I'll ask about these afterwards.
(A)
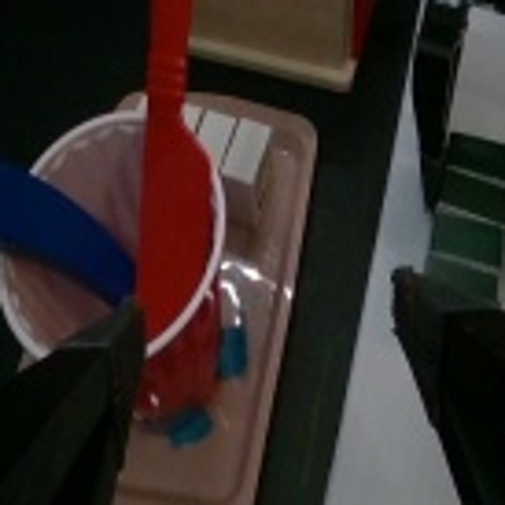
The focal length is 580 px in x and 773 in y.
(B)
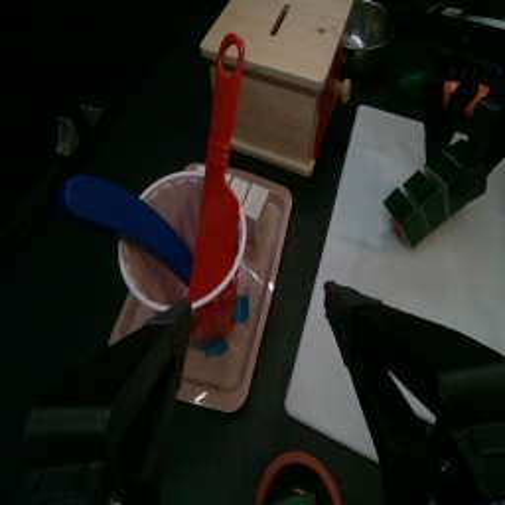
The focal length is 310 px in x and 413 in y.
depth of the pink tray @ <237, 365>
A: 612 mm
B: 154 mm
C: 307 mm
C: 307 mm
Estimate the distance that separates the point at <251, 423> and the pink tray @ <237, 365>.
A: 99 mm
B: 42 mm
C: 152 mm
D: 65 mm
B: 42 mm
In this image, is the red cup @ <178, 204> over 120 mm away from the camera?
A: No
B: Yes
B: Yes
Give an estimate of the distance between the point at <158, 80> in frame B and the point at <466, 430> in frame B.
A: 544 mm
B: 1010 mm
A: 544 mm
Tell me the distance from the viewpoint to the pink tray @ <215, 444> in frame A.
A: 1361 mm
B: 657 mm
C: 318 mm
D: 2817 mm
C: 318 mm
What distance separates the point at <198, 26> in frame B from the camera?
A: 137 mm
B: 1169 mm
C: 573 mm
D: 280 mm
C: 573 mm
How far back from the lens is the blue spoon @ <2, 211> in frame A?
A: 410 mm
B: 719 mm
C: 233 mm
C: 233 mm
